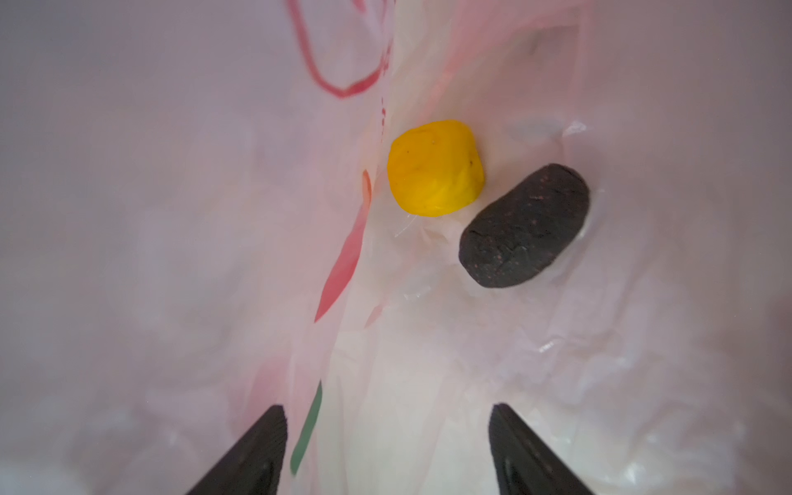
**Question:** Suppose the robot wants the dark avocado to leave its view as fast as possible. Should it rotate the camera left or right?
**Answer:** Left.

**Question:** Would a small leftward shift of the gripper, as seen by the wrist camera, take it toward or away from the dark avocado?
**Answer:** Away from.

**Question:** With the camera turning rightward, would whatever is at the centre of the current view leave the shot earlier or later than the bag at pixel <578, 385>?
**Answer:** Earlier.

